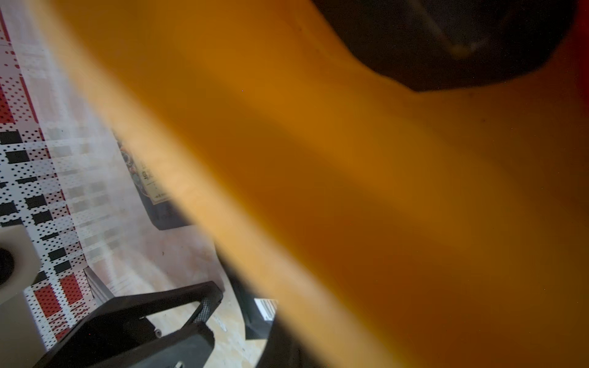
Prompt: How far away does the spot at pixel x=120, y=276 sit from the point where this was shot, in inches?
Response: It's roughly 12.0 inches from the lens.

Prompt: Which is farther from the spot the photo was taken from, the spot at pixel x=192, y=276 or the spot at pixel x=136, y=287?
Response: The spot at pixel x=136, y=287, by depth.

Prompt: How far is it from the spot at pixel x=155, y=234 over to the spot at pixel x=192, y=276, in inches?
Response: About 2.3 inches.

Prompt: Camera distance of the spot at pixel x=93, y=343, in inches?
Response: That's 5.1 inches.

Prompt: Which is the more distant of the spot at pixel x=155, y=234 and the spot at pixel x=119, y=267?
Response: The spot at pixel x=119, y=267 is further.

